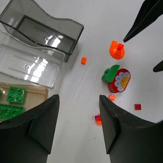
(1) Please find the distance between the smoky grey bin at pixel 70,34 and the gripper's fingertips. Round it.
Solution: 24cm
(2) Give me the side offset to the tan-orange bin at pixel 25,91, measured from the fingertips. Round it.
Solution: left by 12cm
(3) Approach-axis distance from fingertips to the tan-orange bin at pixel 25,91, please. Round it.
Solution: 9cm
